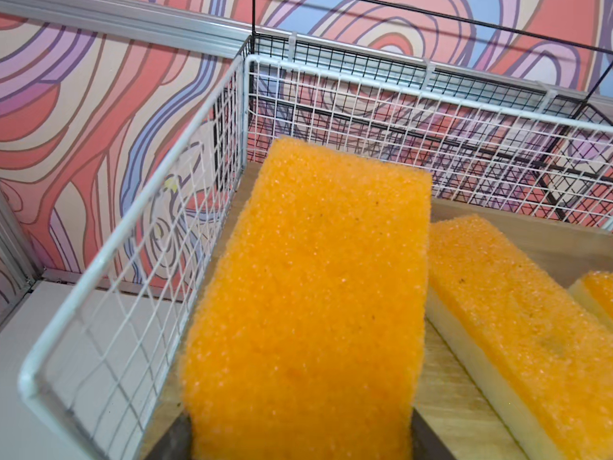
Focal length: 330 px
- Give the along-axis distance from the fingertip plane to the orange sponge at (307, 304).
- 1.1 centimetres
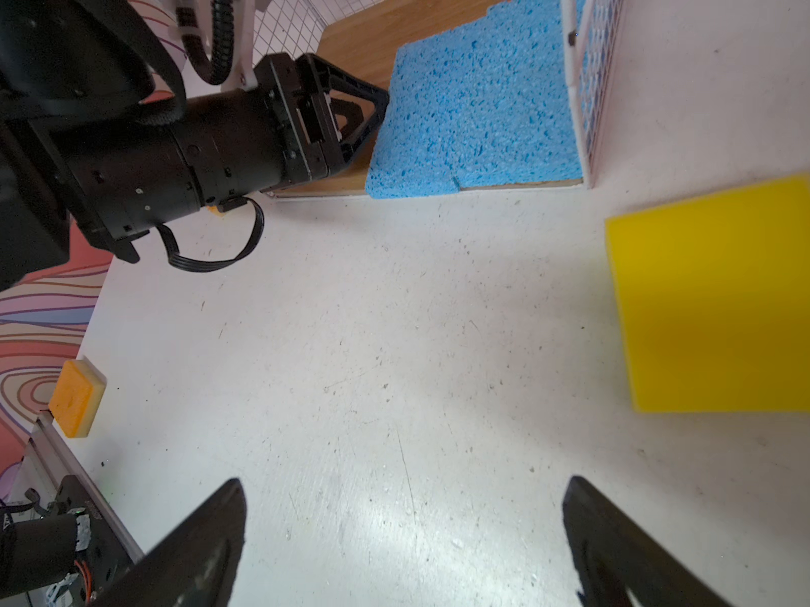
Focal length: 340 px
- Give the along-axis distance from the fingertip plane to the yellow sponge at (743, 300).
- 5.6 centimetres
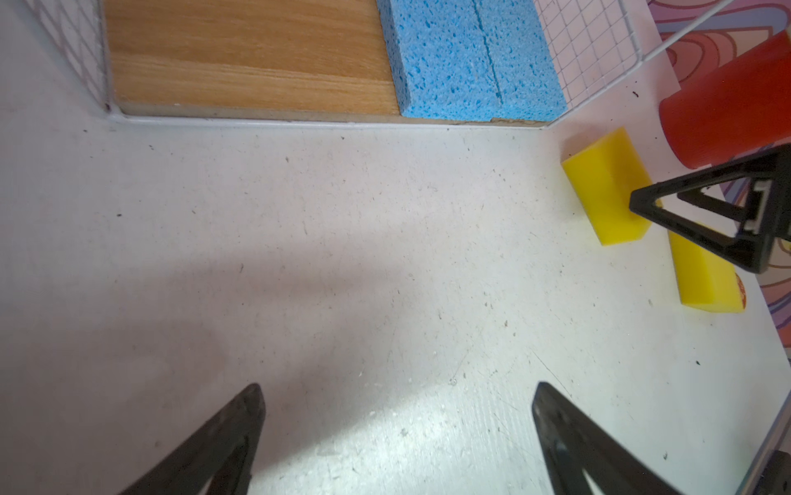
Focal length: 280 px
- Give the along-axis distance from the fingertip plane to the yellow sponge at (604, 184).
- 17.4 centimetres
